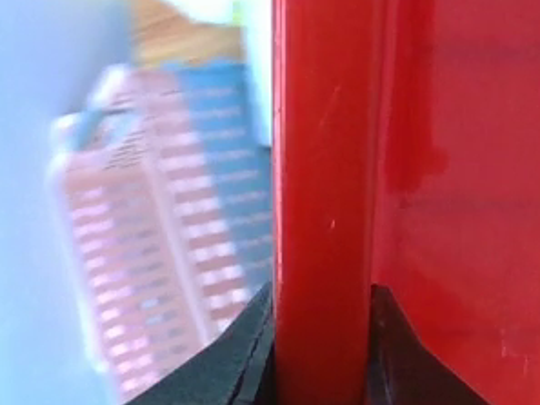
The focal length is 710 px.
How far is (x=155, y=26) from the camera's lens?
693mm

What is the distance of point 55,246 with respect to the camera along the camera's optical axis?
2.747ft

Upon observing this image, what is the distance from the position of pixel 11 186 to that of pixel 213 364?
2.489 feet

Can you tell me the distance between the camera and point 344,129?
0.287 feet

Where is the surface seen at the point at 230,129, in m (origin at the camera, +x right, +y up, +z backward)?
(-0.033, 0.063, -0.619)

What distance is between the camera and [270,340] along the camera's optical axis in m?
0.107

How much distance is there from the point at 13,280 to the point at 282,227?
0.781 metres

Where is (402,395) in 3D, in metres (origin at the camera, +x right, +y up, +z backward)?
(0.016, -0.023, -0.084)

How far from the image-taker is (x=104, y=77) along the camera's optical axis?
84.2 centimetres

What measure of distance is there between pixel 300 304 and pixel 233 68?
53.2 cm

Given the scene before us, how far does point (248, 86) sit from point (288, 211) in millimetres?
536

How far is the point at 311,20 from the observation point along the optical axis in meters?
0.084

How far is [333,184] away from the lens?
0.090 m

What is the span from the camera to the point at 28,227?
820mm

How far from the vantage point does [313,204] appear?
3.59 inches

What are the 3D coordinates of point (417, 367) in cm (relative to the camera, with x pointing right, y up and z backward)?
(2.0, -2.2, -9.3)

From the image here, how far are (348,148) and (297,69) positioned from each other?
1.2cm
